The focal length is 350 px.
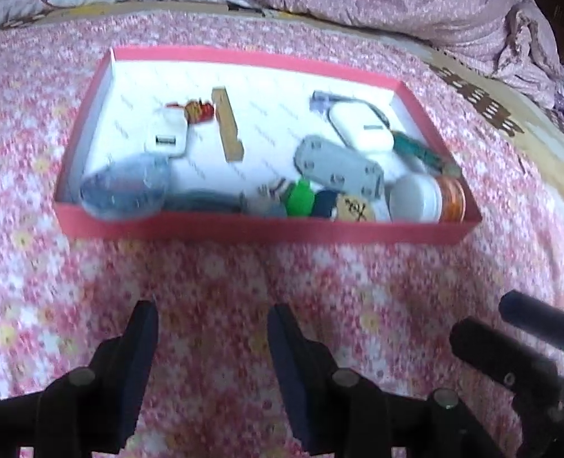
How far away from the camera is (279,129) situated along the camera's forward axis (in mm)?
266

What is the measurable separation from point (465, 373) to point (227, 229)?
0.599 feet

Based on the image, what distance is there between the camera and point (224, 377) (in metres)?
0.16

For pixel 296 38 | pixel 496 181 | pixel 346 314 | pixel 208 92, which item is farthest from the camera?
pixel 296 38

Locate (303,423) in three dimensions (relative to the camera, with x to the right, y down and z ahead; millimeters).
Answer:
(7, 47, 75)

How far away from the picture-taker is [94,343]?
147 mm

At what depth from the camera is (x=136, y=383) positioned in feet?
0.26

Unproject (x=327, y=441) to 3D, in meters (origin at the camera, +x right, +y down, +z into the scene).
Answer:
(0.013, 0.050, 0.071)

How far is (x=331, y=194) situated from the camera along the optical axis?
21.0 cm

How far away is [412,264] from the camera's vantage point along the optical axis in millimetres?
228

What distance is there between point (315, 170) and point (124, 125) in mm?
145

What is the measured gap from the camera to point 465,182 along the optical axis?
0.811 ft

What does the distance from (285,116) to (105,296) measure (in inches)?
7.85

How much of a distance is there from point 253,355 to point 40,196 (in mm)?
163

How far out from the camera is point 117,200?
13.9cm

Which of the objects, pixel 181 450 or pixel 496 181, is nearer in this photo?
pixel 181 450

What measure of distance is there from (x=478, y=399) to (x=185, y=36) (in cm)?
47.8

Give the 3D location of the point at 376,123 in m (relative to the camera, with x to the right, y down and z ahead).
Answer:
(0.081, -0.085, 0.271)

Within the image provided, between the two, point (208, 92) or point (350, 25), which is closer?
point (208, 92)

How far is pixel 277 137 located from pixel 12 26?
66.0cm

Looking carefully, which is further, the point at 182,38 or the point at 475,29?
the point at 475,29

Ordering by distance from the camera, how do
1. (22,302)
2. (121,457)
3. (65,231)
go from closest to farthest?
(121,457), (22,302), (65,231)

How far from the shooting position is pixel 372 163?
0.27m
